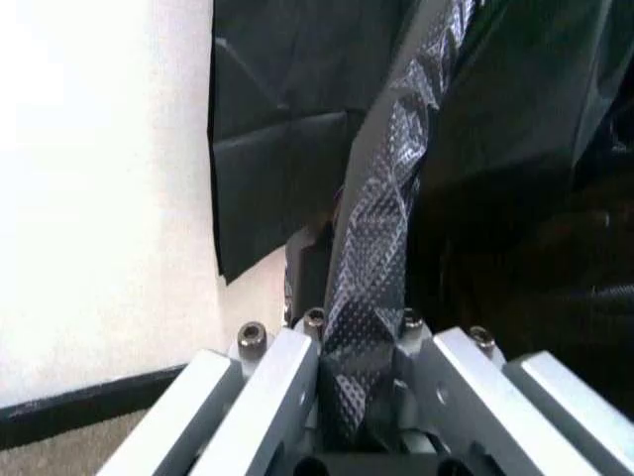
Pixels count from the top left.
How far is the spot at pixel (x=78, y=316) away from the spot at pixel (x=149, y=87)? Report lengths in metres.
0.21 m
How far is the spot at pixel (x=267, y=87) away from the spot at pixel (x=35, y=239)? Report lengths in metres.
0.24 m
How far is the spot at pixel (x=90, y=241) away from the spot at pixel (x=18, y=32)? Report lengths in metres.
0.14 m
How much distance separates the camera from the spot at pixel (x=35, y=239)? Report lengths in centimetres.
30 cm
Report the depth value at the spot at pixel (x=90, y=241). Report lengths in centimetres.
32 cm
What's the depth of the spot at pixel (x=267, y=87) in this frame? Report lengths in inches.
11 in
